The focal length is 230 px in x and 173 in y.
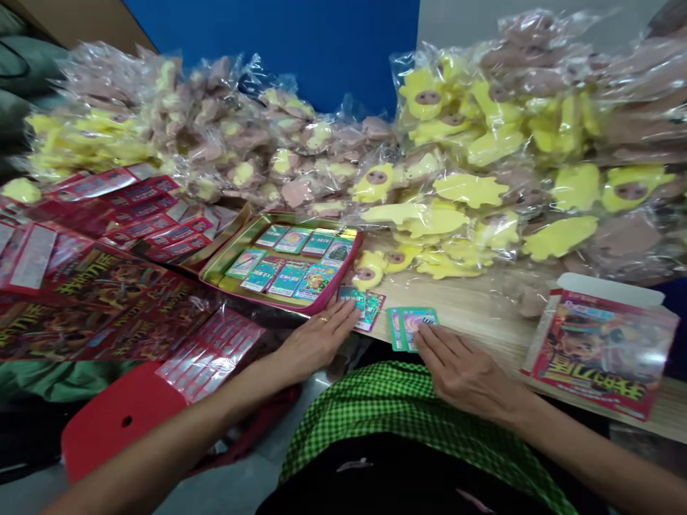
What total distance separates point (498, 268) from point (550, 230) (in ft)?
0.340

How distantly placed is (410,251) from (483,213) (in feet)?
0.473

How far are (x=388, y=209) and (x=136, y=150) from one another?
706 mm

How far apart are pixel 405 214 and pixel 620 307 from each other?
0.311m

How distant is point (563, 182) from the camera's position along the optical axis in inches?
14.15

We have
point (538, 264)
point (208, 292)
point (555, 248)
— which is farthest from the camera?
point (208, 292)

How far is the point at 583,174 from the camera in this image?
35.3 cm

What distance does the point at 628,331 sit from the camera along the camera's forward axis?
0.870ft

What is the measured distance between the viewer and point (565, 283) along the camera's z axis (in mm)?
317

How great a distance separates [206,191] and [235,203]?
0.068 m

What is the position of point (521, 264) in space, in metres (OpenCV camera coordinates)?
(0.302, 0.015, 0.378)

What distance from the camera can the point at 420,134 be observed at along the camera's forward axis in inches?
15.08

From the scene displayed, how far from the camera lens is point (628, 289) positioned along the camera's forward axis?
297mm

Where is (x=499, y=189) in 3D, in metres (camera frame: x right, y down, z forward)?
(0.240, -0.140, 0.346)

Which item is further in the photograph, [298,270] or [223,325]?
[223,325]

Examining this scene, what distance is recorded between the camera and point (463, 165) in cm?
37.0

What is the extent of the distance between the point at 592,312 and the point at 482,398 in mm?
200

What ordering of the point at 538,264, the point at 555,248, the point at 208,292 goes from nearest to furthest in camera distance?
1. the point at 555,248
2. the point at 538,264
3. the point at 208,292

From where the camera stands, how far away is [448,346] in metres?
0.286

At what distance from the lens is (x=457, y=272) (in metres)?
0.382

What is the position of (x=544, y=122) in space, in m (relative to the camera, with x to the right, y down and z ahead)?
(0.292, -0.261, 0.325)

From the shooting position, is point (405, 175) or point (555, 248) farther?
point (405, 175)

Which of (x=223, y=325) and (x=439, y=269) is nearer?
(x=439, y=269)
